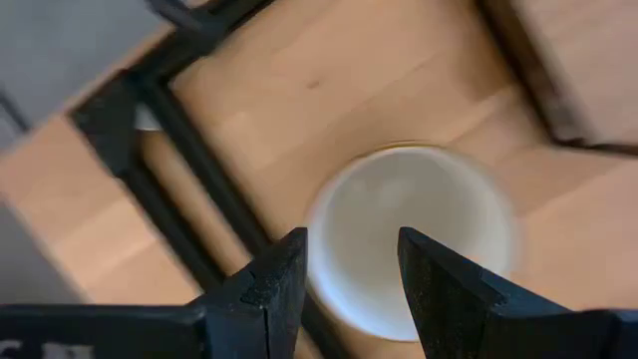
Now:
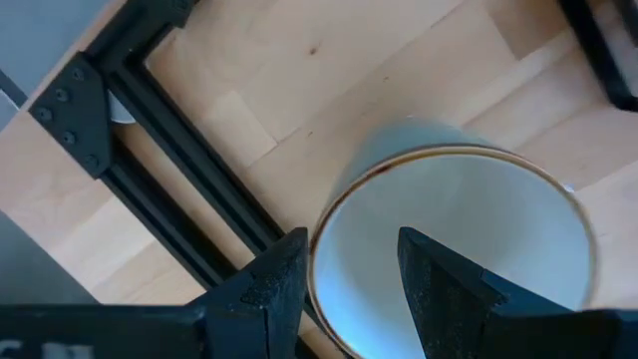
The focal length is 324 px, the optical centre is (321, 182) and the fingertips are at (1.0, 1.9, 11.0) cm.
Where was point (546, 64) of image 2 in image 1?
[496, 108]
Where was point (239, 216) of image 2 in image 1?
[237, 221]
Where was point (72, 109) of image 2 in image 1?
[104, 115]
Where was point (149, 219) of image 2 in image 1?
[154, 219]
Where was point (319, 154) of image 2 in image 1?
[311, 169]
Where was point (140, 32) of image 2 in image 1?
[173, 59]
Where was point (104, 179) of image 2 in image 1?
[119, 179]
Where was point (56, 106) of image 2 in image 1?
[93, 111]
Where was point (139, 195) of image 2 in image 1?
[150, 194]
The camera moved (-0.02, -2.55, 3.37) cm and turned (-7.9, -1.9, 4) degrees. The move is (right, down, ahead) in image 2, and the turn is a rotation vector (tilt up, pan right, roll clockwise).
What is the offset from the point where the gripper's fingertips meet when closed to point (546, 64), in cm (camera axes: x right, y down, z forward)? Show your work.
In image 1: (496, 108)
Lens distortion: small
With the camera's turn undone = (496, 108) rotated by (7.9, 1.9, -4) degrees = (511, 44)
Disparity in x = 511 − 546 = -35 px
Pixels from centre = 511 − 321 = 190 px
Depth = (focal length × move right − pixels from centre × move ahead) ÷ disparity = (324 × (-0.02) − 190 × 3.37) ÷ (-35) = (-6.48 − 640.3) ÷ (-35) = -646.78 ÷ (-35) = 18.5 cm
Right of the camera ≈ 13.0 cm
Down from the camera ≈ -6.8 cm
From the fingertips = (right, down, depth) − fingertips = (13.0, -6.8, 18.5) − (1.0, 1.9, 11.0) = (12.0, -8.7, 7.5) cm
Between the fingers? no
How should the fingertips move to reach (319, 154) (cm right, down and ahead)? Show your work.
In image 1: (311, 169)
Lens distortion: small
With the camera's turn undone = (311, 169) rotated by (7.9, 1.9, -4) degrees = (319, 124)
Disparity in y = 124 − 154 = -30 px
Pixels from centre = 124 − 182 = -58 px
Depth = (focal length × move down − pixels from centre × move ahead) ÷ disparity = (324 × (-2.55) − (-58) × 3.37) ÷ (-30) = (-826.2 − (-195.46)) ÷ (-30) = -630.74 ÷ (-30) = 21.0 cm
Right of the camera = (x − centre x) × depth ÷ focal length = (319 − 321) × 21.0 ÷ 324 = -0.1 cm
Down from the camera = (y − centre y) × depth ÷ focal length = (154 − 182) × 21.0 ÷ 324 = -1.8 cm
From the fingertips = (right, down, depth) − fingertips = (-0.1, -1.8, 21.0) − (1.0, 1.9, 11.0) = (-1.1, -3.7, 10.0) cm
Between the fingers? no
